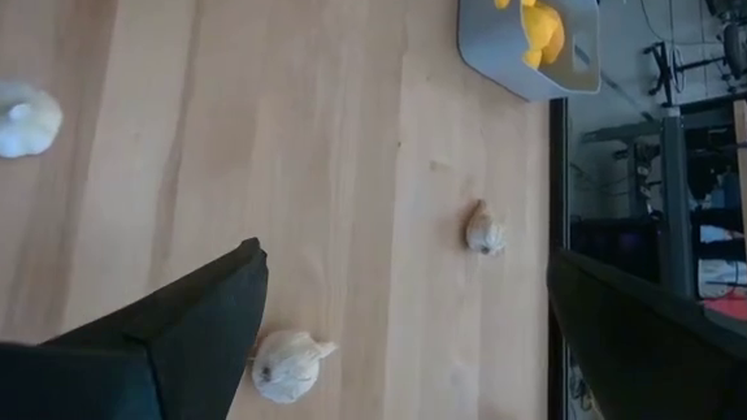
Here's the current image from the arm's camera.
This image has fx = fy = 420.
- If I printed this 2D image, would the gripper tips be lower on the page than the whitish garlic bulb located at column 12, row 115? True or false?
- True.
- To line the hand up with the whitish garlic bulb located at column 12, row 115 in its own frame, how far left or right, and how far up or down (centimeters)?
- It's 17.7 centimeters to the left and 2.1 centimeters up in the gripper's frame.
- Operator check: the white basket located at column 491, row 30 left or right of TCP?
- Right, I think.
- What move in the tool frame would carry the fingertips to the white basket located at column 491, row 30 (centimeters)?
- The hand-frame displacement from the fingertips to the white basket located at column 491, row 30 is 10.9 centimeters to the right, 5.7 centimeters up and 36.4 centimeters forward.
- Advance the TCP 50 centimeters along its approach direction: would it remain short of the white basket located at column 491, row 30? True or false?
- false
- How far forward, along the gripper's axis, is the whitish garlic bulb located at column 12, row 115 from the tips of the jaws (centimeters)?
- 9.5 centimeters forward.
